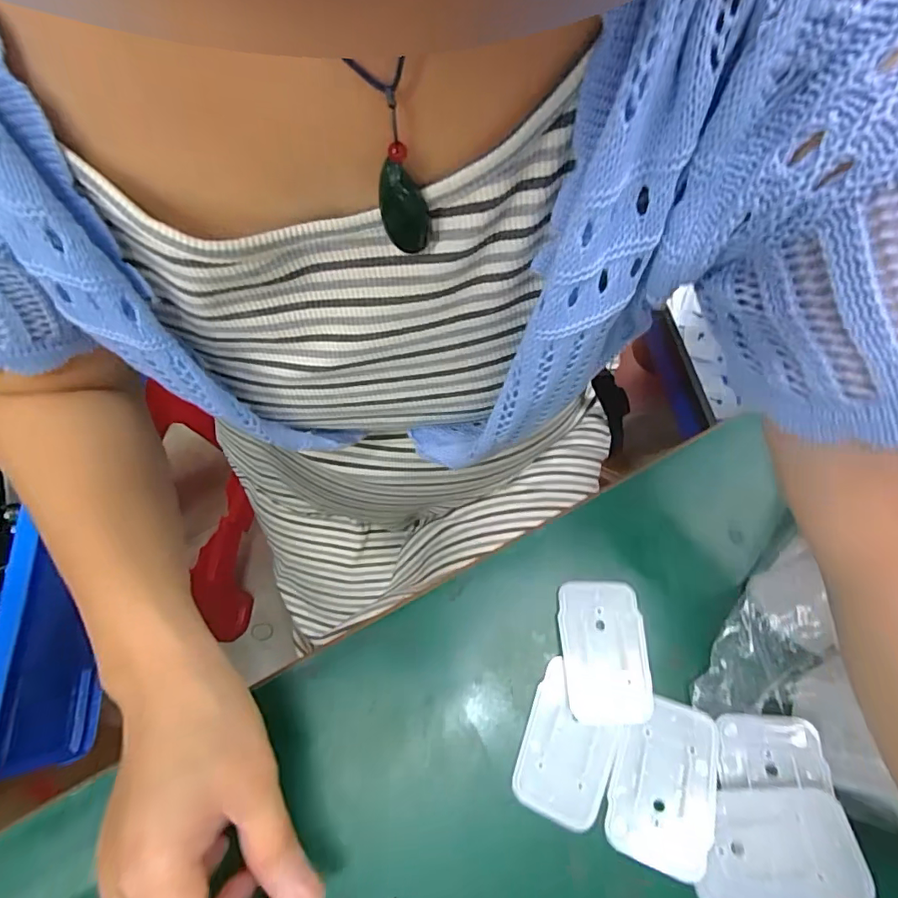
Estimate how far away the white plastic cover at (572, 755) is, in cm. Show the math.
Endpoints: (561, 657), (520, 803)
Real size ≈ 7.6 cm
Apparent size = sqrt((561 - 520)^2 + (803 - 657)^2) = 152 px
Focal length ≈ 500 px
Distance from the camera = focal length * real size / apparent size = 500 * 7.6 / 152 = 25.0 cm
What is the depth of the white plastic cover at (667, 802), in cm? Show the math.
Endpoints: (687, 705), (648, 867)
Real size ≈ 8.0 cm
Apparent size = sqrt((687 - 648)^2 + (867 - 705)^2) = 167 px
Distance from the camera = focal length * real size / apparent size = 500 * 8.0 / 167 = 24.0 cm
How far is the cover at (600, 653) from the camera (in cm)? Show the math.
Endpoints: (595, 582), (615, 726)
Real size ≈ 7.8 cm
Apparent size = sqrt((615 - 595)^2 + (726 - 582)^2) = 145 px
Distance from the camera = focal length * real size / apparent size = 500 * 7.8 / 145 = 26.9 cm
